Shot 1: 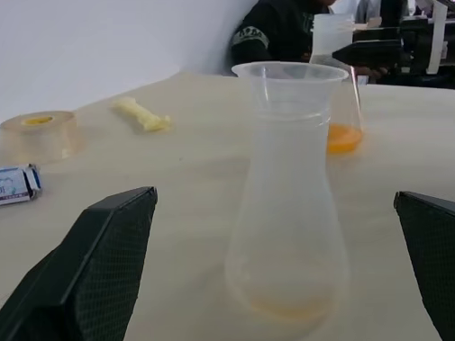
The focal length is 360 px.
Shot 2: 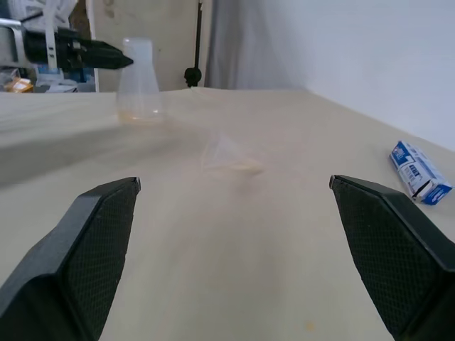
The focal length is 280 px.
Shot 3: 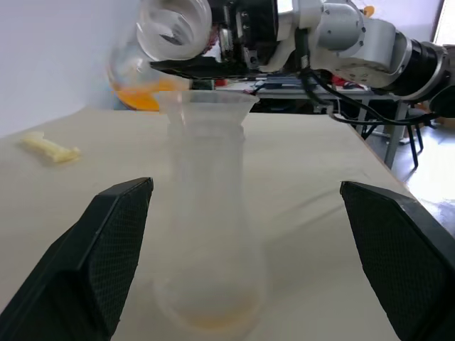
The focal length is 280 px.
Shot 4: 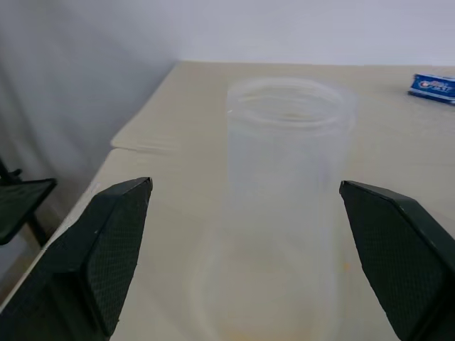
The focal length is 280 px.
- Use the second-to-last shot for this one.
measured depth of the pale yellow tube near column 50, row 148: 19.7 in
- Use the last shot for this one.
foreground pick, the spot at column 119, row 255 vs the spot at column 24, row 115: the spot at column 119, row 255
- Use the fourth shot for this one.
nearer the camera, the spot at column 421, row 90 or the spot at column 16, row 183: the spot at column 421, row 90
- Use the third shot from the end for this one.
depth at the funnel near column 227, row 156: 16.7 in
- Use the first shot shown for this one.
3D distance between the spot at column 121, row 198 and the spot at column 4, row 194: 13.6 in
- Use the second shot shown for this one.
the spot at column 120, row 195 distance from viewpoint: 3.4 in
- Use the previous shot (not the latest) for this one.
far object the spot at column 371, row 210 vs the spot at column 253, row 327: the spot at column 253, row 327
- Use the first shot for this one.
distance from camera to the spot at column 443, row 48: 13.3 in
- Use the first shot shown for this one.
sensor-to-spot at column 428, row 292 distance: 3.2 in
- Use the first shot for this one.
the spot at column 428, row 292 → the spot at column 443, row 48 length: 13.5 in
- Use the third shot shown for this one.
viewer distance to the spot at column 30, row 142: 21.5 in
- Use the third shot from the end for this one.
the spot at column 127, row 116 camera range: 19.8 in
